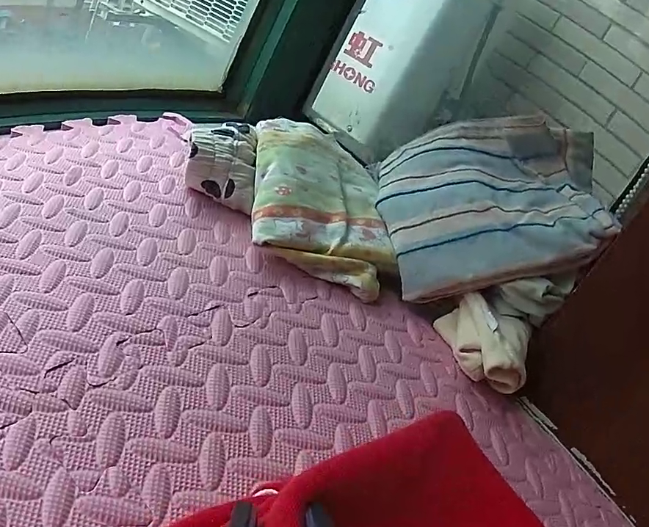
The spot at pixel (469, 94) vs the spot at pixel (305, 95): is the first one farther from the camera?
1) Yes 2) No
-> 1
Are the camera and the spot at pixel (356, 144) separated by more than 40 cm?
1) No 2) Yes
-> 2
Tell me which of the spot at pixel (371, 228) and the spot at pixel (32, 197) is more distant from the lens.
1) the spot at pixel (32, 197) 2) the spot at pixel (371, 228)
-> 2
